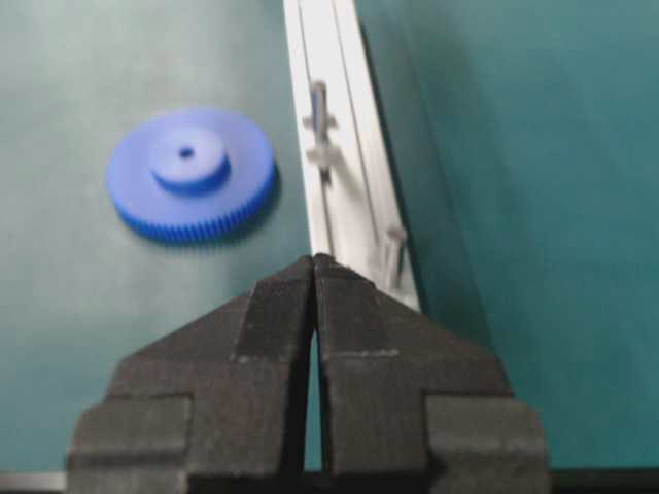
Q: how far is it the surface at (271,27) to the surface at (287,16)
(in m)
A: 0.020 metres.
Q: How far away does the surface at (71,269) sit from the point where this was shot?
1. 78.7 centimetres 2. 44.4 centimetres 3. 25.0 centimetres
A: 2. 44.4 centimetres
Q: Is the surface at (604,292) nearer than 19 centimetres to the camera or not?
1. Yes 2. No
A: 2. No
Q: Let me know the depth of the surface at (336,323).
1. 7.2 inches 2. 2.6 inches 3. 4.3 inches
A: 3. 4.3 inches
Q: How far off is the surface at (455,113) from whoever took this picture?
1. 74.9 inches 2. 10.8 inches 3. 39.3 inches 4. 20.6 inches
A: 4. 20.6 inches
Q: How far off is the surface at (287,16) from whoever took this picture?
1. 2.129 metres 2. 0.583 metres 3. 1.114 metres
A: 2. 0.583 metres
